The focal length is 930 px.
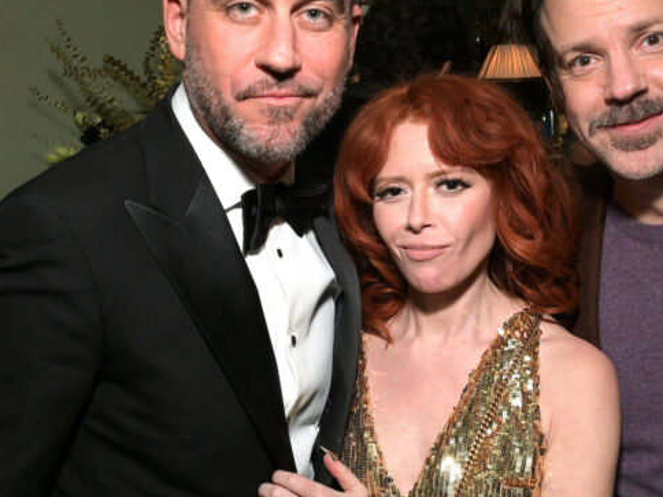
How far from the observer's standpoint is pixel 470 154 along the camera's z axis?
4.49 feet

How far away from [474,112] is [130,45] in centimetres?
197

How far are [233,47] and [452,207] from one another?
39 cm

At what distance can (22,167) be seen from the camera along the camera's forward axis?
2716 mm

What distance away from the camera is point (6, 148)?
2677 millimetres

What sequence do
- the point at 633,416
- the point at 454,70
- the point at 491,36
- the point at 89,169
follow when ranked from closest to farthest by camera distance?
the point at 89,169 < the point at 633,416 < the point at 454,70 < the point at 491,36

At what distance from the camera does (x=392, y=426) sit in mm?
1433

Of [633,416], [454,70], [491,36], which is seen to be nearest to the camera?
[633,416]

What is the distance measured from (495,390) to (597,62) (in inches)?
23.1

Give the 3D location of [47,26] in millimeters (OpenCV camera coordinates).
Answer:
(-829, -646, 2812)

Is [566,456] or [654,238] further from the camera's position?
[654,238]

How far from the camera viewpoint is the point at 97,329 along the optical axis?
1.15 metres

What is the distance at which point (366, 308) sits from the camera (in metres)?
1.56

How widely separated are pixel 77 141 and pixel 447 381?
1.79m

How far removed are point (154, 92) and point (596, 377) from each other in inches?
68.7

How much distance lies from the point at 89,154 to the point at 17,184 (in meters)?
1.52

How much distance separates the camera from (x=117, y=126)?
8.90 ft

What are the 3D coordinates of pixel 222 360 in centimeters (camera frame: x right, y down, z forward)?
(-14, 15, 120)

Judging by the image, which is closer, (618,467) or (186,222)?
(186,222)

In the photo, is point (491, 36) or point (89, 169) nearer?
point (89, 169)

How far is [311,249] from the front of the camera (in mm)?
1521

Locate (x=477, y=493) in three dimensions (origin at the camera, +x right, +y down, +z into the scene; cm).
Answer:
(21, 36, 134)

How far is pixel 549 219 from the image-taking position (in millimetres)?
1459
